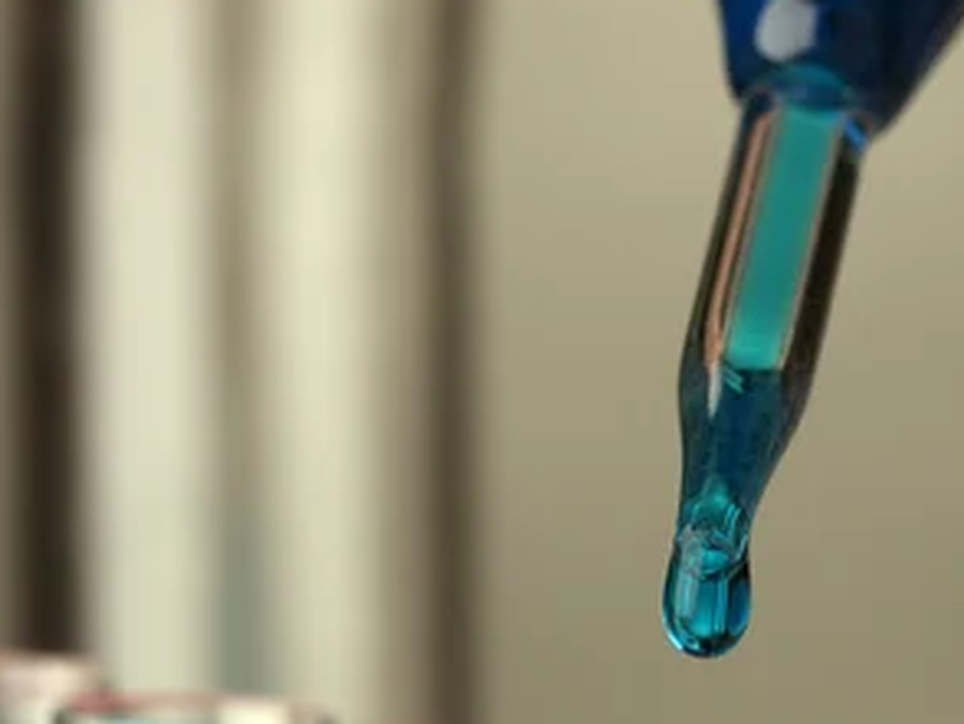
the pipette glass stem - width: 6 mm
max dimension of the pipette glass stem: 27 mm
